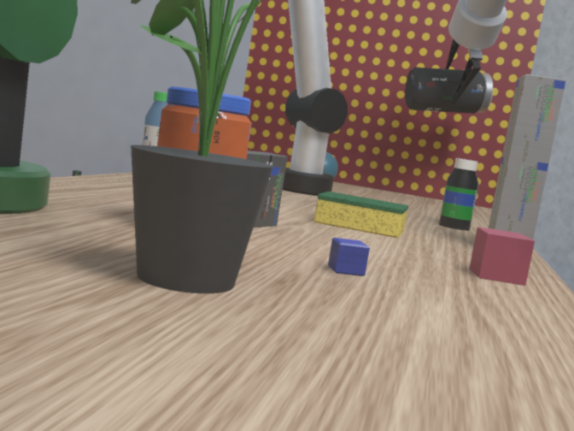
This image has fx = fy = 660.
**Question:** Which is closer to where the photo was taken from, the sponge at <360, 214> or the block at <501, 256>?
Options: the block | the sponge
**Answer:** the block

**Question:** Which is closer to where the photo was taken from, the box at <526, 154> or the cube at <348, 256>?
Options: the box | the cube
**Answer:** the cube

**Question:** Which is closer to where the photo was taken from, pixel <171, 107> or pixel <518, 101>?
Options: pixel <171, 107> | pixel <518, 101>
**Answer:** pixel <171, 107>

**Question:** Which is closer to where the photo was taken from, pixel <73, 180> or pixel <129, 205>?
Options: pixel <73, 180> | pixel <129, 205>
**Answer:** pixel <129, 205>

